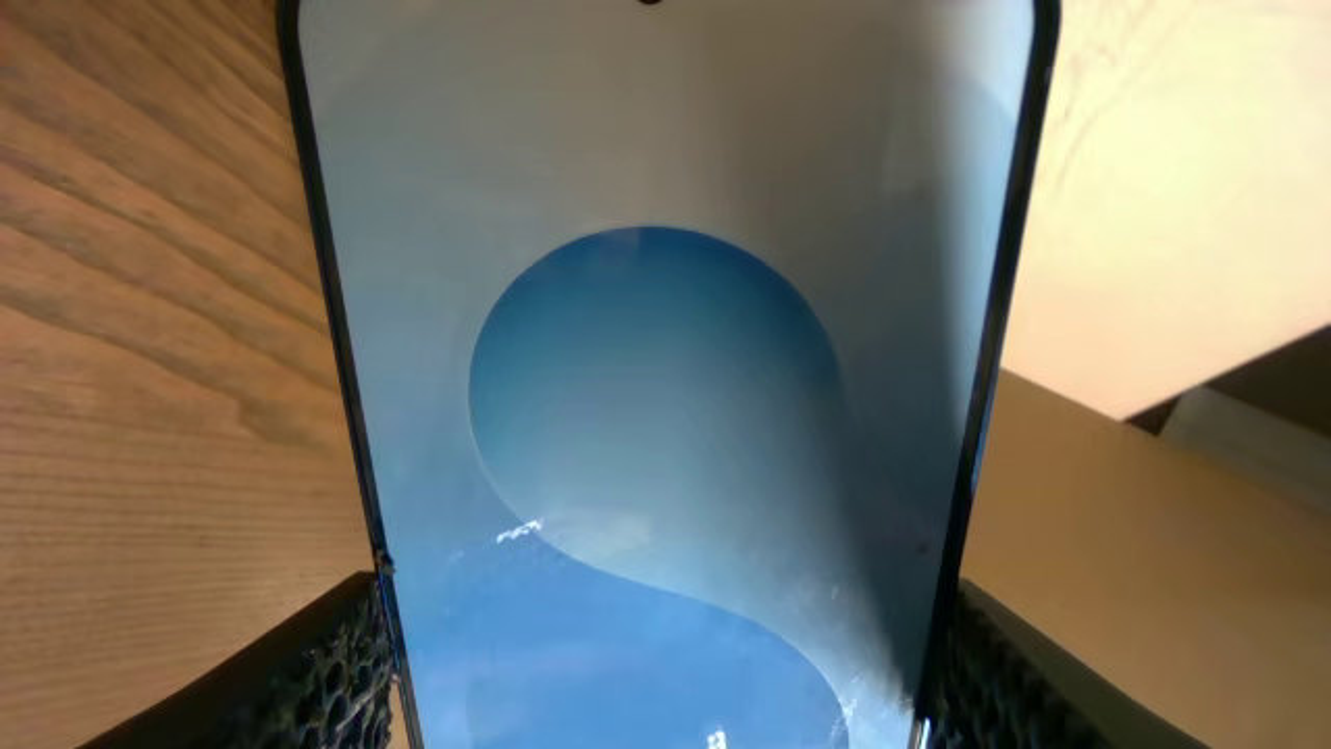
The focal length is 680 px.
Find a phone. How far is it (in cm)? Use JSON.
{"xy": [668, 200], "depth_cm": 7.5}
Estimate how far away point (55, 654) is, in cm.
18.4
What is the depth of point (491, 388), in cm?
8.2
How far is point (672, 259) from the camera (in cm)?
7.7
